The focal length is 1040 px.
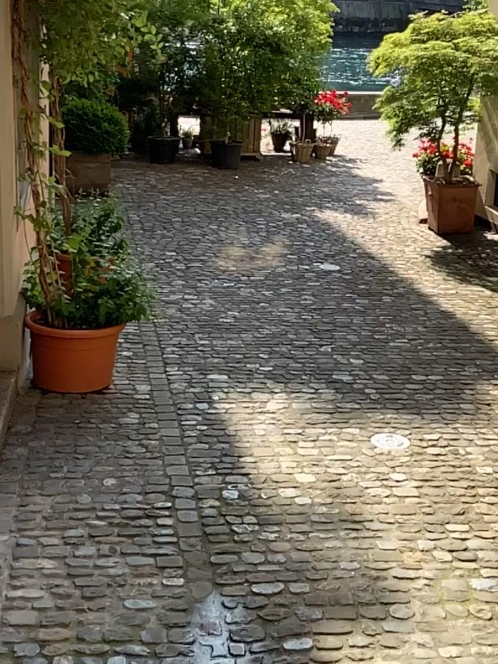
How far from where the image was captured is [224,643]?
3.40 meters

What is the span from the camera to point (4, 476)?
4.48m

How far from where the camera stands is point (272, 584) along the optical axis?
12.4 ft

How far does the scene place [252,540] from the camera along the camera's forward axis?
160 inches
